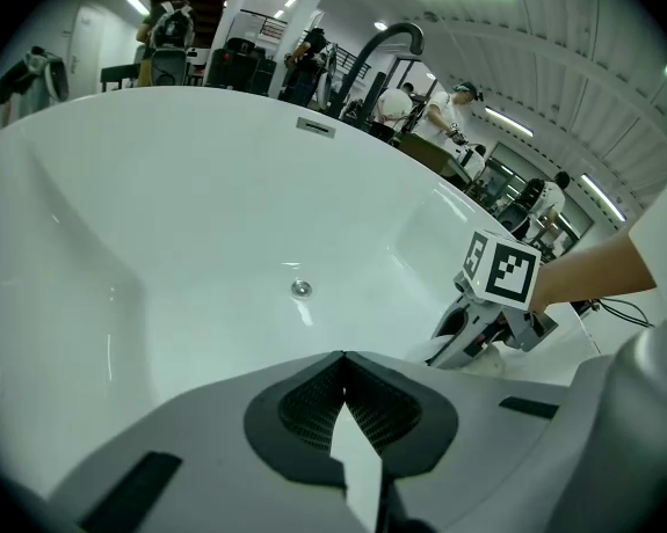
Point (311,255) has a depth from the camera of 609 mm.
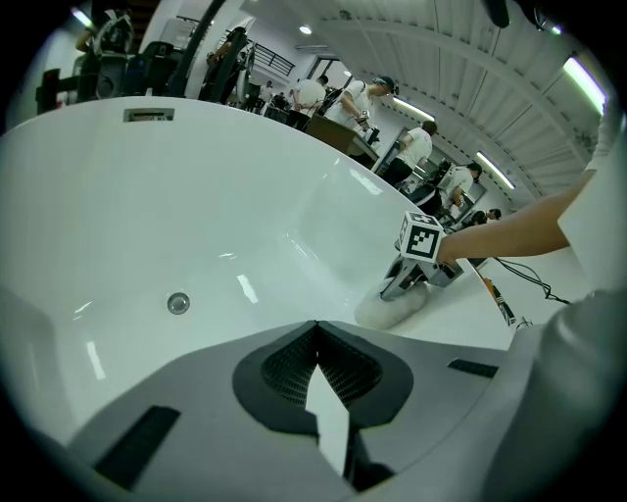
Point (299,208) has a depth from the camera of 679 mm.
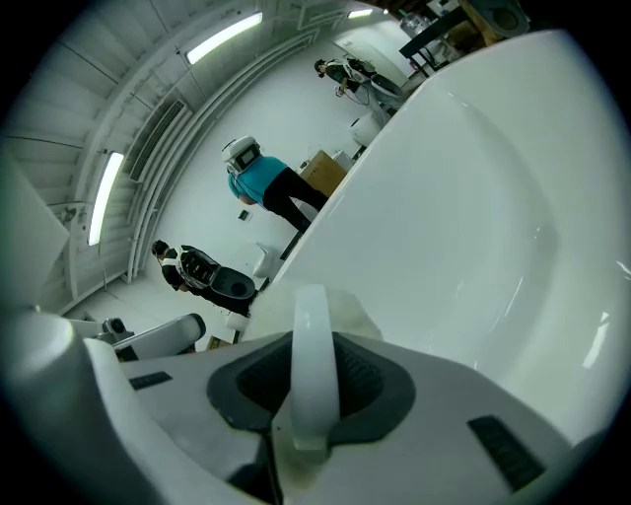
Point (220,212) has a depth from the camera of 2167 mm.
